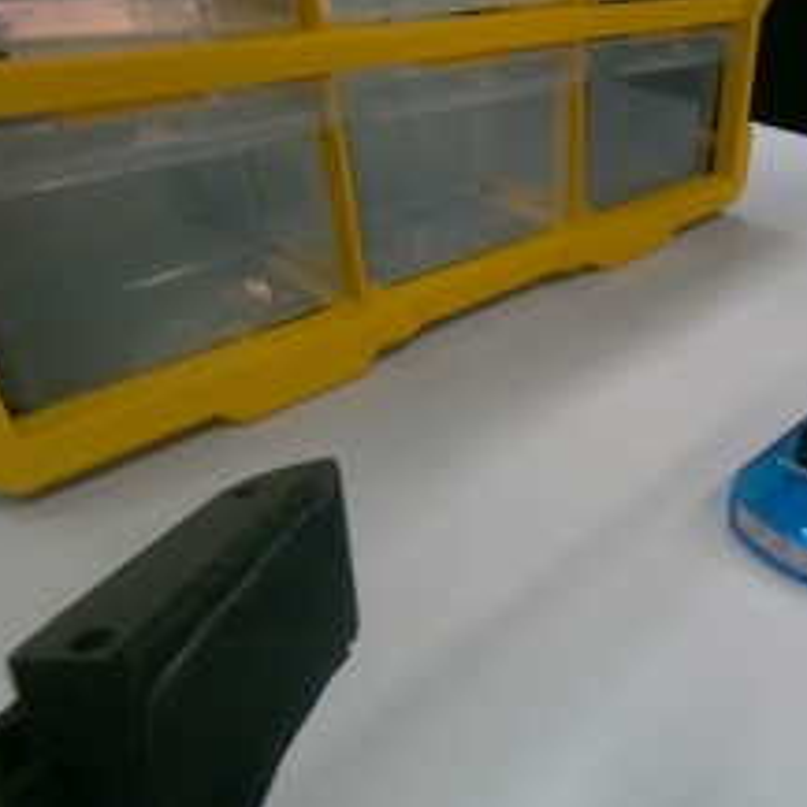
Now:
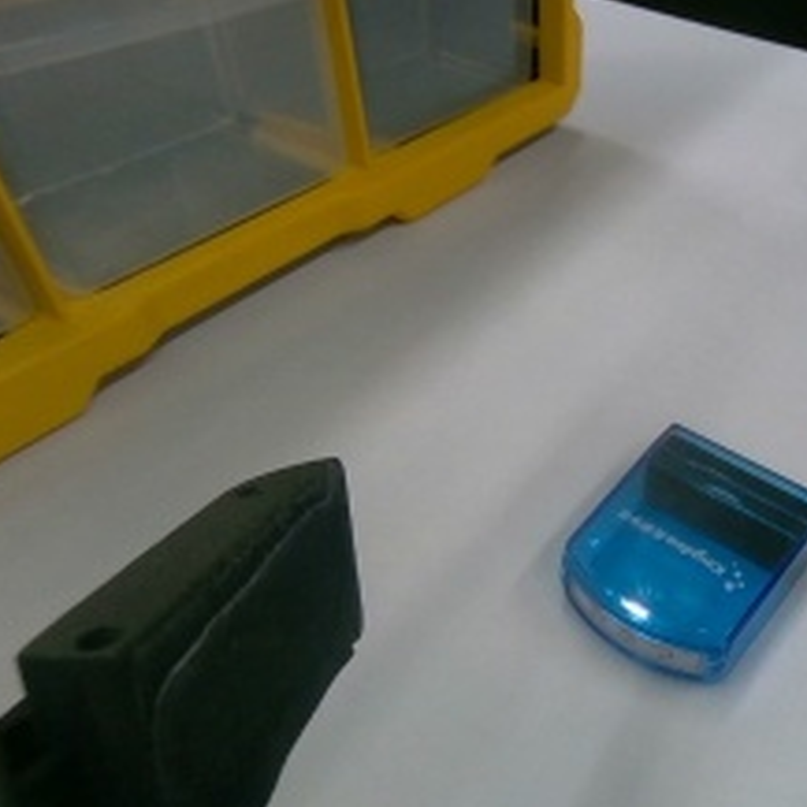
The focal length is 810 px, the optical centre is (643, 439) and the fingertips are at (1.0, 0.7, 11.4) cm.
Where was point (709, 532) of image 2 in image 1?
out of view
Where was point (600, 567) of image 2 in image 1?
[761, 493]
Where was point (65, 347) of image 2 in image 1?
[362, 321]
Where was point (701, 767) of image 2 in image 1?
out of view
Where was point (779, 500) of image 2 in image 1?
out of view
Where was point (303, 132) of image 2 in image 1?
[531, 196]
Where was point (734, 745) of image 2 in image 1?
out of view
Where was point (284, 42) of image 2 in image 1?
[526, 130]
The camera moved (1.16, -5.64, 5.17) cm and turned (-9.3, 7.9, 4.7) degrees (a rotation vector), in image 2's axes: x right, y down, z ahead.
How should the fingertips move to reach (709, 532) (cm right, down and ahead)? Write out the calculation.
In image 1: out of view, so can't triangulate
Depth ≈ 20.4 cm
Right of the camera = (x − centre x) × depth ÷ focal length = (709 − 643) × 20.4 ÷ 810 = 1.7 cm
Down from the camera = (y − centre y) × depth ÷ focal length = (532 − 439) × 20.4 ÷ 810 = 2.3 cm
Offset = (right, down, depth) − fingertips = (1.7, 2.3, 20.4) − (1.0, 0.7, 11.4) = (0.7, 1.6, 9.0) cm
If I closed now, would that point be between the fingertips? no
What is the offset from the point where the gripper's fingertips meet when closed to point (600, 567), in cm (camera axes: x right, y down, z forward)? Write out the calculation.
In image 1: (761, 493)
Lens distortion: small
Corrected for the turn = (761, 493) rotated by (9.3, -7.9, -4.7) degrees = (647, 356)
Parallax in y = 356 − 567 = -211 px
Pixels from centre = 356 − 439 = -83 px
Depth = (focal length × move down − pixels from centre × move ahead) ÷ parallax = (810 × (-5.64) − (-83) × 5.17) ÷ (-211) = (-4568.4 − (-429.11)) ÷ (-211) = -4139.29 ÷ (-211) = 19.6 cm
Right of the camera = (x − centre x) × depth ÷ focal length = (600 − 643) × 19.6 ÷ 810 = -1.0 cm
Down from the camera = (y − centre y) × depth ÷ focal length = (567 − 439) × 19.6 ÷ 810 = 3.1 cm
Offset = (right, down, depth) − fingertips = (-1.0, 3.1, 19.6) − (1.0, 0.7, 11.4) = (-2.0, 2.4, 8.2) cm
If I closed now, would that point be between the fingertips? no
